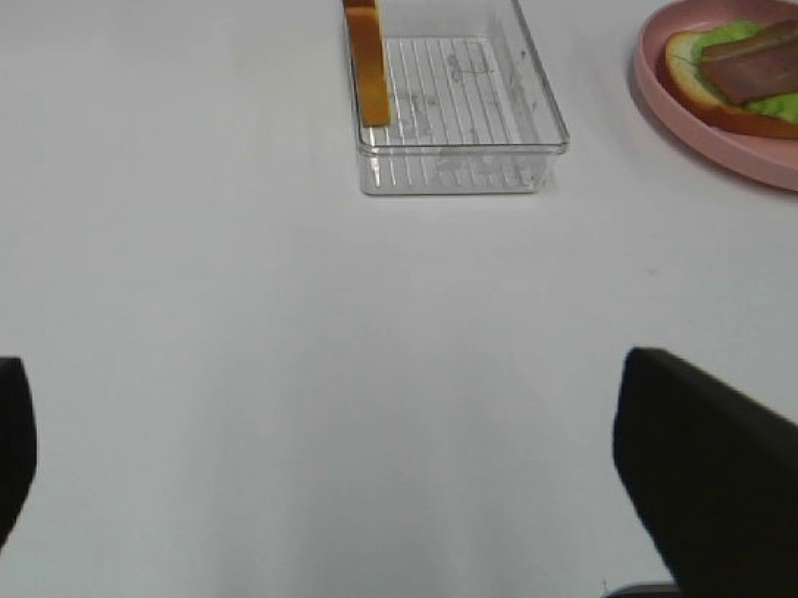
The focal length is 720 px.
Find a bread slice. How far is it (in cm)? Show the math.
Location: (695, 94)
Endpoints: (666, 44), (761, 135)
Size in the image = √((761 - 666)² + (135 - 44)²) = 132 px
Physical size ≈ 9.8 cm
Depth = focal length · physical size / size in the image = 720 · 9.8 / 132 = 53.5 cm
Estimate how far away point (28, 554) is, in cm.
33.2
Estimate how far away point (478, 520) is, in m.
0.348
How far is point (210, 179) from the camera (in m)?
0.487
